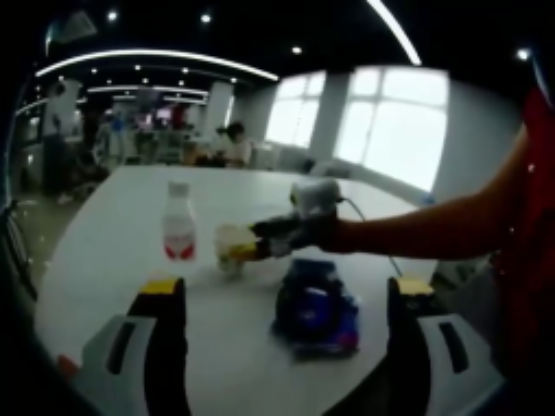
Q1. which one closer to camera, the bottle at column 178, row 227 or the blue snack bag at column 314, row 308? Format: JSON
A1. {"value": "bottle"}

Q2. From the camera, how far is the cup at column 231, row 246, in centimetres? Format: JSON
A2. {"value_cm": 28}

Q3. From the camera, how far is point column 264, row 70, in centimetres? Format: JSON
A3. {"value_cm": 370}

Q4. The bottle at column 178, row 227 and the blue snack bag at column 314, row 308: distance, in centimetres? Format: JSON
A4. {"value_cm": 23}

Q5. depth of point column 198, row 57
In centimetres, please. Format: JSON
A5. {"value_cm": 269}

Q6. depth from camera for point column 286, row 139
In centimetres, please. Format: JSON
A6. {"value_cm": 400}

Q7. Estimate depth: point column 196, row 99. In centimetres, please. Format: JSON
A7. {"value_cm": 485}

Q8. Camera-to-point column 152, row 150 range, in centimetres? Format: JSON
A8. {"value_cm": 241}

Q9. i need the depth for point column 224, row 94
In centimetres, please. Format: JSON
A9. {"value_cm": 481}

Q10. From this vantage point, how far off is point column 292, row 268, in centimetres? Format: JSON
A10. {"value_cm": 35}

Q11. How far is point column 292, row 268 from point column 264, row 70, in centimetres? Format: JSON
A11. {"value_cm": 483}

